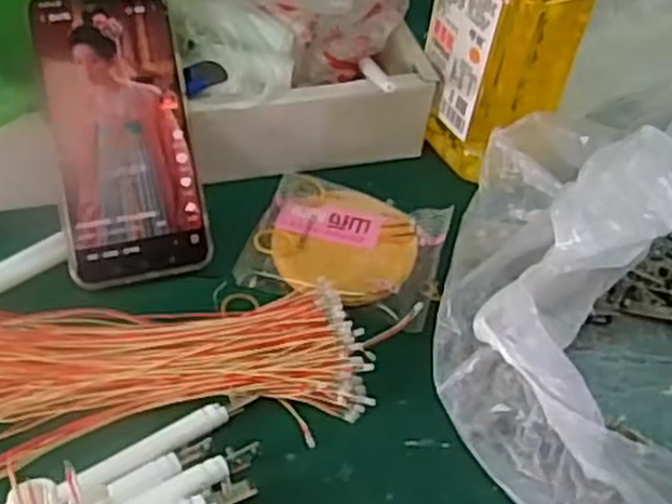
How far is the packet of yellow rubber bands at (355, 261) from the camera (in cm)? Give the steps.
Opposite edges: (243, 247), (434, 298)
True size ≈ 11.5 cm
Size in pixels = √((434 - 243)² + (298 - 247)²) = 198 px
Focal length ≈ 810 px
Distance = focal length × true size / size in pixels = 810 × 11.5 / 198 = 47.0 cm
